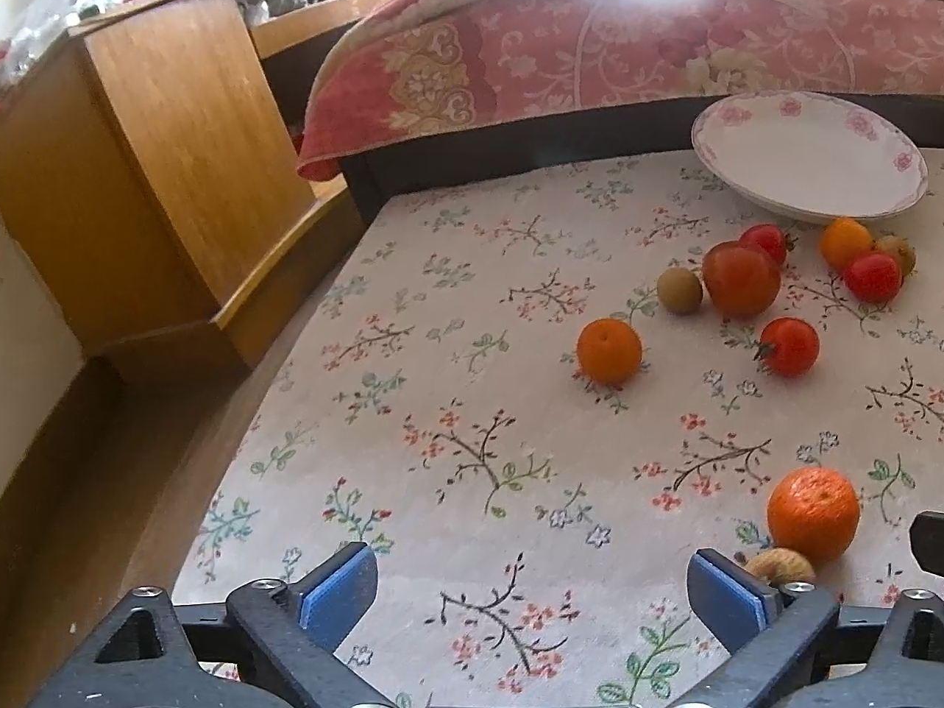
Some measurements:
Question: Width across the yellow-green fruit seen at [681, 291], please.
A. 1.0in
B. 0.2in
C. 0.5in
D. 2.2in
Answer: A

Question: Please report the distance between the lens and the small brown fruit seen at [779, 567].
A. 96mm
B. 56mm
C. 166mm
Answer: C

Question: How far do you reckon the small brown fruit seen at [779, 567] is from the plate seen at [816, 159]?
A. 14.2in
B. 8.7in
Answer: A

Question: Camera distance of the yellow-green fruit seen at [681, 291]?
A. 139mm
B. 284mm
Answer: B

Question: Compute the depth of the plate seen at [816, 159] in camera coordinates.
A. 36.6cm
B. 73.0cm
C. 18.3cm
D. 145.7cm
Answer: A

